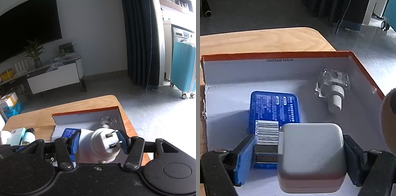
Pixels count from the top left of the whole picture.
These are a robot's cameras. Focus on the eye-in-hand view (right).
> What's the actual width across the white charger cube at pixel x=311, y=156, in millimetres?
Close to 38 millimetres.
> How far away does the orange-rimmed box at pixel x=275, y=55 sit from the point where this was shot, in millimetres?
325 millimetres, roughly.
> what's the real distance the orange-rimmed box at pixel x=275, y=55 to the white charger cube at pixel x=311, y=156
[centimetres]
22.1 centimetres or so.
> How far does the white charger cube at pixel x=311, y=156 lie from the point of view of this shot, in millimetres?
The depth is 125 millimetres.
